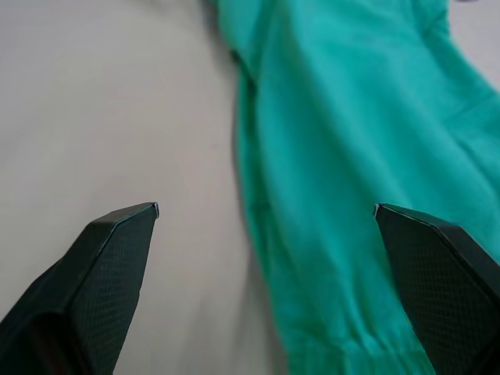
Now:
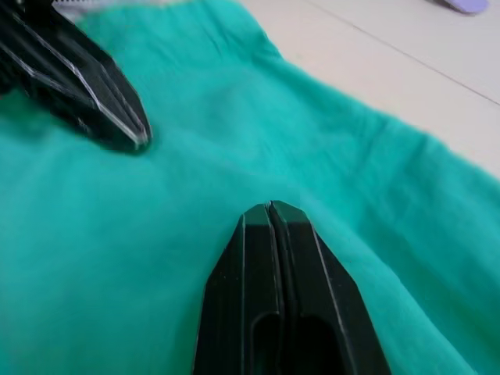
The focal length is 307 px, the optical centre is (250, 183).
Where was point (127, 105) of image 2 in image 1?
out of view
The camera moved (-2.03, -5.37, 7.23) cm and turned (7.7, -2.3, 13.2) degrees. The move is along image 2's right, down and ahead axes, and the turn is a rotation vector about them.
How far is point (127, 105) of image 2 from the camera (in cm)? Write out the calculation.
In image 1: out of view, so can't triangulate
Depth by eye ≈ 11.7 cm
